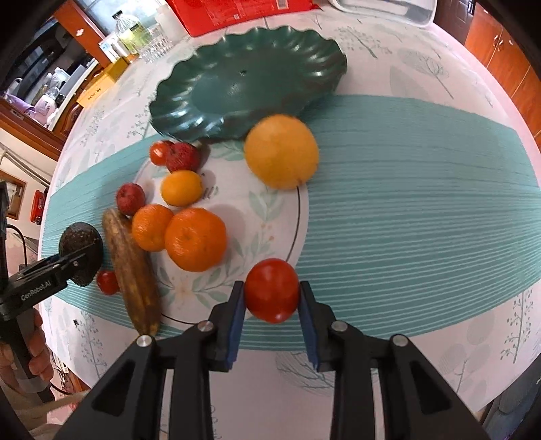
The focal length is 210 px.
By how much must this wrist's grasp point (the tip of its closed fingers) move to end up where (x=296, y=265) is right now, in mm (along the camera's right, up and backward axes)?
(17, 13, -18)

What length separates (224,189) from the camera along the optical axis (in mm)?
171

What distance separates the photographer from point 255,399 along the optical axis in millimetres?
128

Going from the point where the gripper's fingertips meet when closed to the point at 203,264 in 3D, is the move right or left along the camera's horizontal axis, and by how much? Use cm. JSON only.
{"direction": "left", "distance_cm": 4.7}

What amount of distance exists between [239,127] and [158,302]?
164 mm

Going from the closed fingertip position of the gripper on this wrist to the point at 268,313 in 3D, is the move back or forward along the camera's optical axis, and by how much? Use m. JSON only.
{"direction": "back", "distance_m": 0.026}

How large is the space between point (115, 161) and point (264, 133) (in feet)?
0.804

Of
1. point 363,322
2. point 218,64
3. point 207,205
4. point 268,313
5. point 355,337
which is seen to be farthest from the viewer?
point 218,64

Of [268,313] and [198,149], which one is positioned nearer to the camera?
[268,313]

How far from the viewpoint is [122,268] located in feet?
0.455

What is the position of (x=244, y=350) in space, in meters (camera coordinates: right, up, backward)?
(-0.021, -0.091, -0.140)

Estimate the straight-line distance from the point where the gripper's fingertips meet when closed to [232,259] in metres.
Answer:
0.044

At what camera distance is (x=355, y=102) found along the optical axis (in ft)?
0.546

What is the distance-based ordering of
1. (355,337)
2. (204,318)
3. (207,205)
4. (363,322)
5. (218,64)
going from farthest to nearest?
1. (218,64)
2. (207,205)
3. (204,318)
4. (363,322)
5. (355,337)

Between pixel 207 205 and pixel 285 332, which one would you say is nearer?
pixel 285 332

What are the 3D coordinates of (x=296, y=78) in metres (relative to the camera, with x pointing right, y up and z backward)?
(0.027, 0.167, -0.178)

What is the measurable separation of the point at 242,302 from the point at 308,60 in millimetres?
260

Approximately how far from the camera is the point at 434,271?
0.404 ft

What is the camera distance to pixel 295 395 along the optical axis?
124mm

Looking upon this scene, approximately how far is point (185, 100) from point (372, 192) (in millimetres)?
236

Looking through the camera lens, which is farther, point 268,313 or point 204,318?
point 204,318

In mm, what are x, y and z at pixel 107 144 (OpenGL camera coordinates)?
(-276, 149, -241)

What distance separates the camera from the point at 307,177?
0.136m

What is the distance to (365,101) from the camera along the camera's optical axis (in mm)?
165

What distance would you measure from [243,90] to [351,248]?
196 millimetres

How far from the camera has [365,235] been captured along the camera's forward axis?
0.141 metres

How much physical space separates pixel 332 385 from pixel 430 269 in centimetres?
11.7
